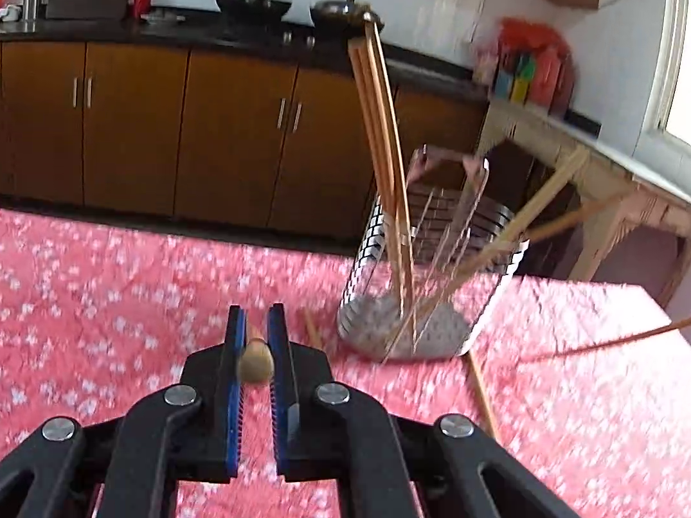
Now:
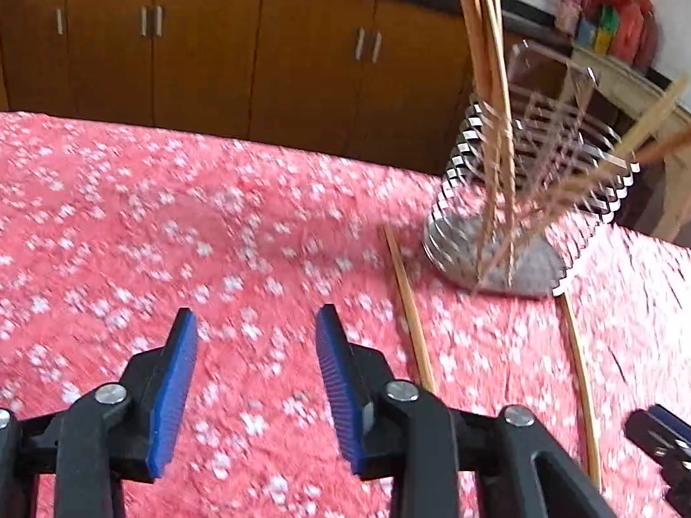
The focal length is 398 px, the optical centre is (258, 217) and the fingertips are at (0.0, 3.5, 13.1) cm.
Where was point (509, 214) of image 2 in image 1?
[411, 295]
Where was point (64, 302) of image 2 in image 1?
[39, 393]
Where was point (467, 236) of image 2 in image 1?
[377, 313]
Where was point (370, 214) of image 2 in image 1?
[290, 301]
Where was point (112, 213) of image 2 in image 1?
[68, 310]
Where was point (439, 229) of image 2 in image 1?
[351, 309]
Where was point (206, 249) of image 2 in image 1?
[152, 342]
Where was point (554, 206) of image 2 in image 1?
[455, 278]
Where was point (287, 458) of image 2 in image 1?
[239, 507]
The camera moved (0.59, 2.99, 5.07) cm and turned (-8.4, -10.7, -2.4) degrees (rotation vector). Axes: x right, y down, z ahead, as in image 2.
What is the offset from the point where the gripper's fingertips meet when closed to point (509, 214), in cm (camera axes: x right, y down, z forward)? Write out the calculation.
Match in image 1: (411, 295)
Lens distortion: too large to triangulate
Depth by eye ≈ 22.1 cm
Right of the camera ≈ 16.3 cm
Down from the camera ≈ -0.2 cm
From the fingertips = (right, down, depth) − fingertips = (16.3, -0.2, 22.1) − (0.0, 3.5, 13.1) = (16.3, -3.7, 9.0) cm
Between the fingers? no
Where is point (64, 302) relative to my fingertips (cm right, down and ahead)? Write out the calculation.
Match in image 1: (39, 393)
Lens distortion: too large to triangulate
Depth by eye ≈ 21.6 cm
Right of the camera ≈ -11.7 cm
Down from the camera ≈ 5.1 cm
From the fingertips = (right, down, depth) − fingertips = (-11.7, 5.1, 21.6) − (0.0, 3.5, 13.1) = (-11.7, 1.6, 8.5) cm
Between the fingers? no
